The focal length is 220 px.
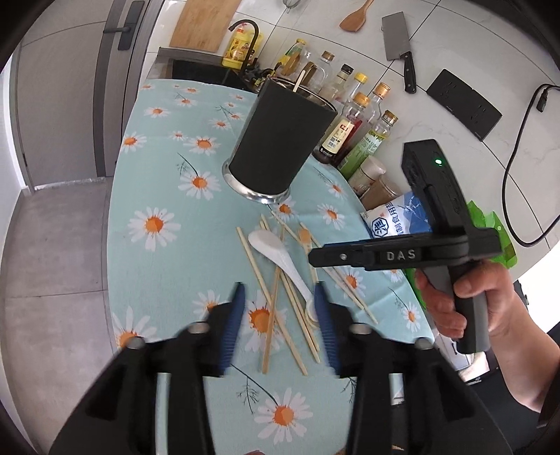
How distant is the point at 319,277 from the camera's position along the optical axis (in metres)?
0.282

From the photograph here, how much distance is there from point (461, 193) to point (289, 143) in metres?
0.201

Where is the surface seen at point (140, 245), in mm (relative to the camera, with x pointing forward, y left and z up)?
(193, 149, -12)

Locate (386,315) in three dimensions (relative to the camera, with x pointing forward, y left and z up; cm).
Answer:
(29.6, -16.7, -12.9)

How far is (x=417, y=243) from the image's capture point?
0.416ft

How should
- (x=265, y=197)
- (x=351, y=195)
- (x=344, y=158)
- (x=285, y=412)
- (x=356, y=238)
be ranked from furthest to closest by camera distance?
(x=344, y=158), (x=351, y=195), (x=356, y=238), (x=265, y=197), (x=285, y=412)

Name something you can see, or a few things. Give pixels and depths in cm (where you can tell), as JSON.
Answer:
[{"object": "salt bag", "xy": [395, 220], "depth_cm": 38.4}, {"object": "sink", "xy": [199, 70], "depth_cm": 76.2}, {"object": "white spoon", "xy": [280, 259], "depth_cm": 24.5}, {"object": "daisy tablecloth", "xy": [161, 168], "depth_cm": 26.7}, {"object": "black utensil cup", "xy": [280, 139], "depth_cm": 24.8}, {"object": "cleaver", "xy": [399, 46]}]

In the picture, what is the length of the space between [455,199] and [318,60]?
23.46 inches

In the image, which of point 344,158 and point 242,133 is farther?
point 344,158

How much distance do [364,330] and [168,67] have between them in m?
0.957

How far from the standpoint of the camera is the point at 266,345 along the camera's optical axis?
0.196 meters

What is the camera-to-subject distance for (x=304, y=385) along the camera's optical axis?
184mm

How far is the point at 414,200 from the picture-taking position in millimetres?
376

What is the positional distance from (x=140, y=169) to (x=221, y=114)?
27.8 centimetres

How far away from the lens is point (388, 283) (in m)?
0.346

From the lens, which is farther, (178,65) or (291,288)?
(178,65)

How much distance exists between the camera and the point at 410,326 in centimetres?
30.6

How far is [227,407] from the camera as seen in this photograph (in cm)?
14.1
